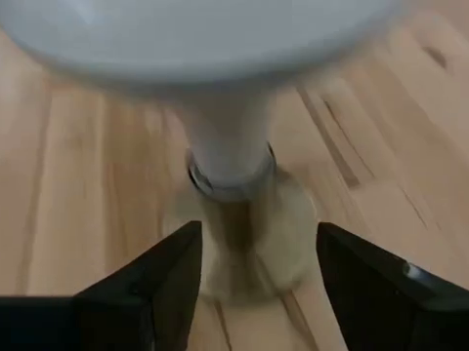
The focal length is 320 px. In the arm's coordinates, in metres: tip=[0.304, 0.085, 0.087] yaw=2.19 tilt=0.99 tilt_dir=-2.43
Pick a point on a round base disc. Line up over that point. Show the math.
Round base disc: at (250, 274)
Where the gripper would land: (271, 301)
Error right in the picture ≈ -0.011 m
Error up in the picture ≈ 0.015 m
Picture right, in the arm's axes = (cos(yaw), sin(yaw)) = (cos(2.19), sin(2.19)) = (-0.580, 0.814)
Picture up, in the arm's axes = (-sin(yaw), cos(yaw)) = (-0.814, -0.580)
Move = error right × picture right + error up × picture up = -0.011 × (-0.580, 0.814) + 0.015 × (-0.814, -0.580) = (-0.006, -0.018) m
New position = tip + move = (0.304, 0.085) + (-0.006, -0.018) = (0.298, 0.067) m
Distance to move = √((-0.006)² + (-0.018)²) = 0.019 m
Lined up already (within 0.02 m)? 0.019 < 0.02, so yes
